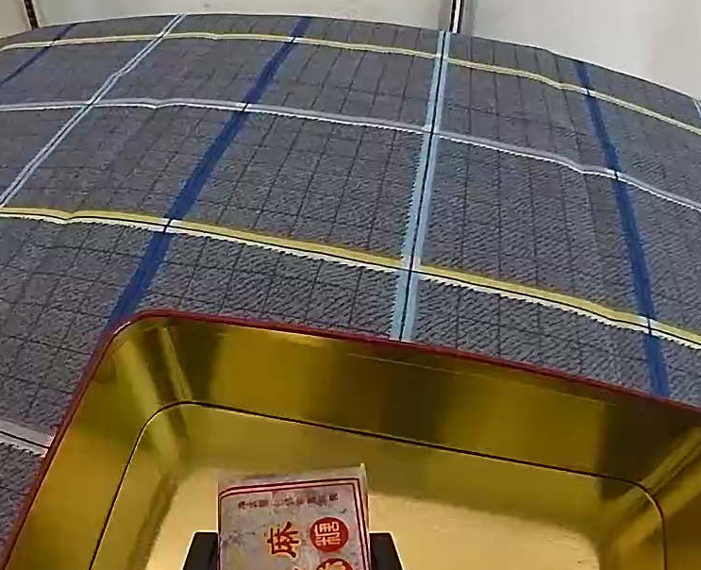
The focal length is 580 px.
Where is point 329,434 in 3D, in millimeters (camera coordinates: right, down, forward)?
(-6, 47, 179)

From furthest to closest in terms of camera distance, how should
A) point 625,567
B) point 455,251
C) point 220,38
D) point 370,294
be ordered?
point 220,38 → point 455,251 → point 370,294 → point 625,567

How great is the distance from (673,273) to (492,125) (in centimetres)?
13.0

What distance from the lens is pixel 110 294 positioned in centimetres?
21.8

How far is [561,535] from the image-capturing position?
0.160 m

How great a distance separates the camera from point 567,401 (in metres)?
0.148

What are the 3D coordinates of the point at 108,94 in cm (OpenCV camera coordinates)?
(-15.0, -12.9, 34.0)

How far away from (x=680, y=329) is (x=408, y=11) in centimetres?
45.7

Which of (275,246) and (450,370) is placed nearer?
(450,370)

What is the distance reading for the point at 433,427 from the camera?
169 millimetres

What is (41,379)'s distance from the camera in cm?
18.8

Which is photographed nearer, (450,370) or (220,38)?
(450,370)

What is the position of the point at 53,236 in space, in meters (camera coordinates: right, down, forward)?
(-0.134, -0.027, 0.242)

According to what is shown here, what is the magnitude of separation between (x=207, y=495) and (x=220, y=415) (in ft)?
0.090

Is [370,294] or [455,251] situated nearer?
[370,294]

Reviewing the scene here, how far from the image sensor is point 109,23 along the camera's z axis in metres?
0.439

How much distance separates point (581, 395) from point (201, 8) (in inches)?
23.70

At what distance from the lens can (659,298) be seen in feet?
0.773

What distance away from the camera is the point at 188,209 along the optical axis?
0.835ft

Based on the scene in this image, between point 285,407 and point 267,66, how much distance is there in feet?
0.863

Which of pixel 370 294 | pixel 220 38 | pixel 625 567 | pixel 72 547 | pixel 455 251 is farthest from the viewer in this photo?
pixel 220 38

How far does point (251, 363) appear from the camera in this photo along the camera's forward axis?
16.0cm
